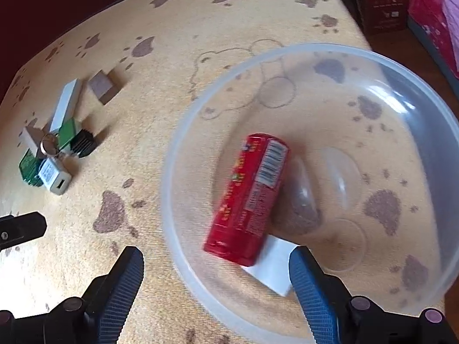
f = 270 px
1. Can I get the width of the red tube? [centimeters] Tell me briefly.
I'd say 3.3 centimetres.
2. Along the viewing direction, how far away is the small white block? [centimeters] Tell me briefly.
The depth is 15.4 centimetres.
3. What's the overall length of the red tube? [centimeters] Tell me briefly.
I'd put the red tube at 8.9 centimetres.
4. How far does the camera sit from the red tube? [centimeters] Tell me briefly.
The red tube sits about 17.1 centimetres away.
